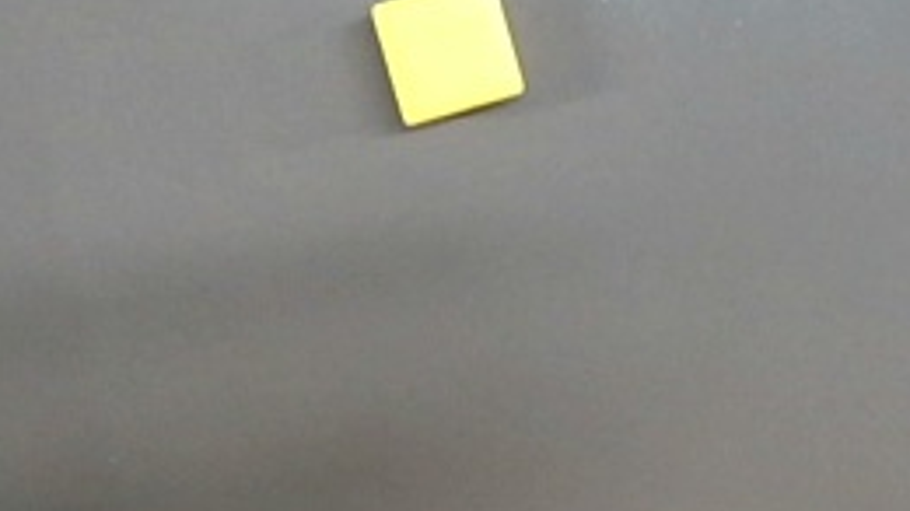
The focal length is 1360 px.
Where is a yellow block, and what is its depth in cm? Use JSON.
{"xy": [446, 43], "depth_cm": 55.2}
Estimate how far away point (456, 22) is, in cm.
54.9
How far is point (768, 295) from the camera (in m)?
0.602
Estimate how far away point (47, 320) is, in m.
0.605
